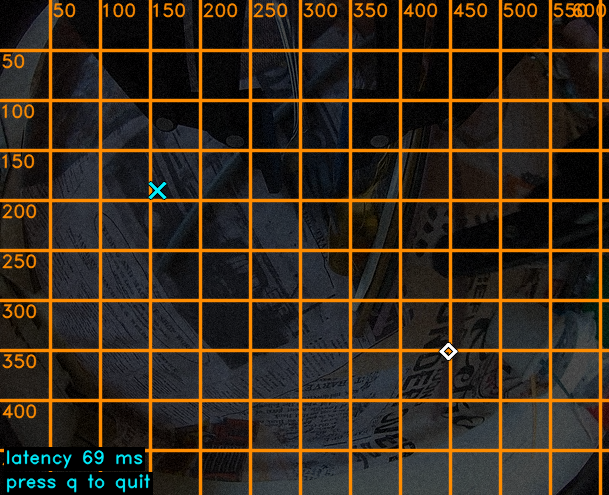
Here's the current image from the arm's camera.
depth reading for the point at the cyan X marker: 11.2 cm.
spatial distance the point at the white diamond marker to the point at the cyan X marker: 30.8 cm.
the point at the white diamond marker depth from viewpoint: 21.5 cm.
